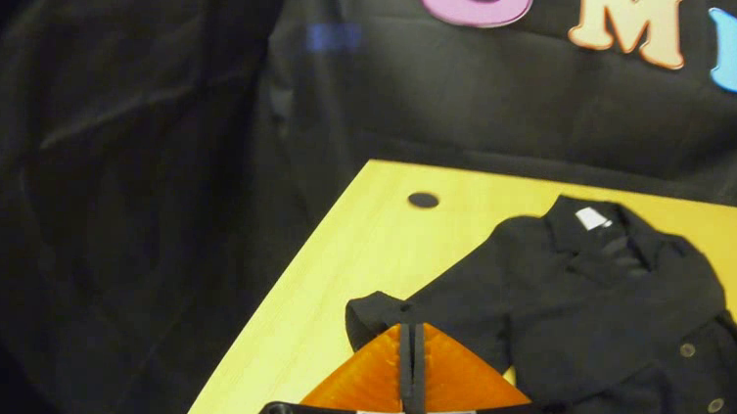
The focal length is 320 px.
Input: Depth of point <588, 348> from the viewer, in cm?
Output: 20.7 cm.
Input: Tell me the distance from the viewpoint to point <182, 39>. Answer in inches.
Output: 14.3 in.
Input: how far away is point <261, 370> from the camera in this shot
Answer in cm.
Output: 23.8 cm.
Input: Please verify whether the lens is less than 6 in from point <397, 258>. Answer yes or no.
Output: No.
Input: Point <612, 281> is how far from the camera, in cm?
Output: 27.1 cm.
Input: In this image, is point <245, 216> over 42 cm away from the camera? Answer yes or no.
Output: Yes.
